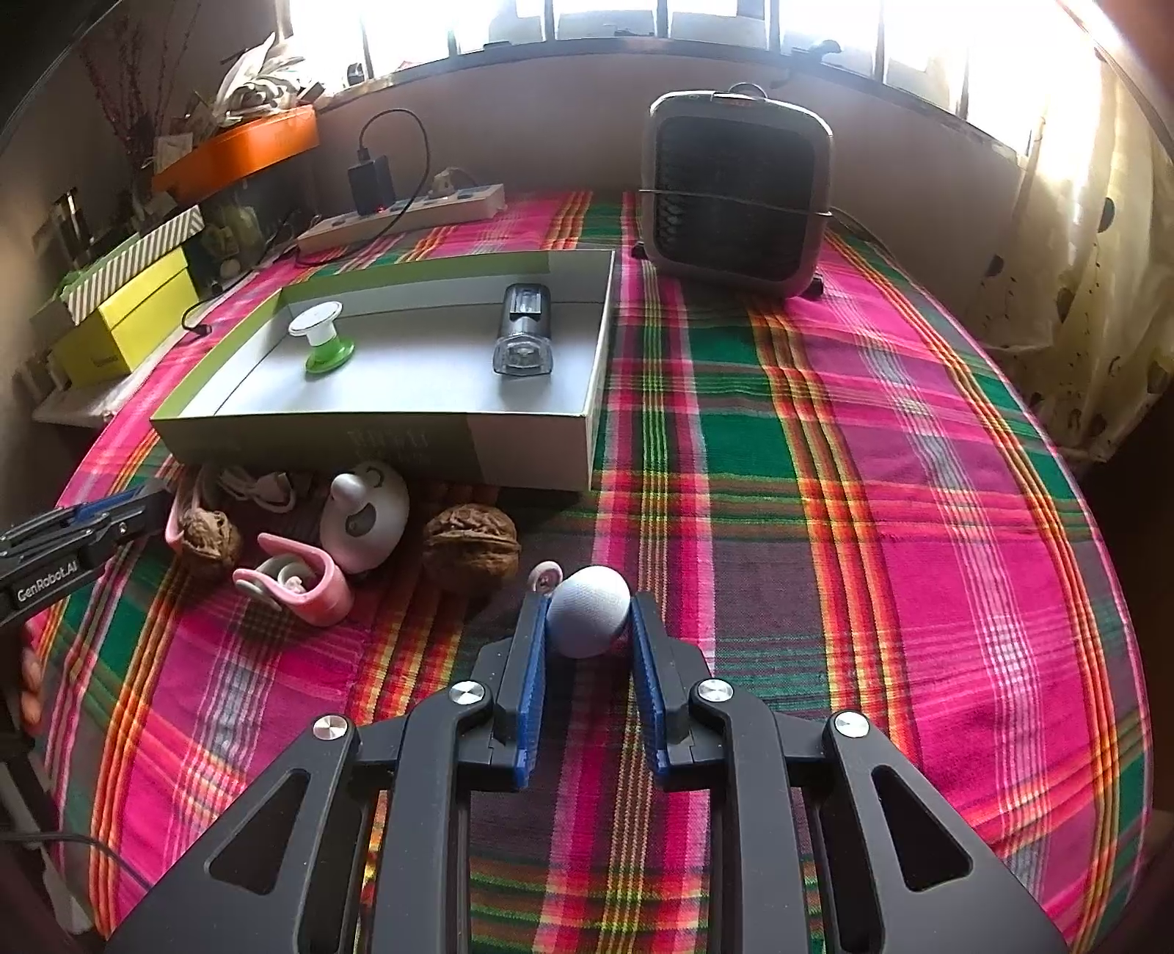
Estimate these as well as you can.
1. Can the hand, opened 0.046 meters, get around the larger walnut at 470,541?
Yep.
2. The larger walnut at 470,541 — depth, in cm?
12.3 centimeters.
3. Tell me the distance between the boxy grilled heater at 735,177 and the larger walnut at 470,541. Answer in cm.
24.0 centimeters.
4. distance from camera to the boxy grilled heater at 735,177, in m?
0.201 meters.
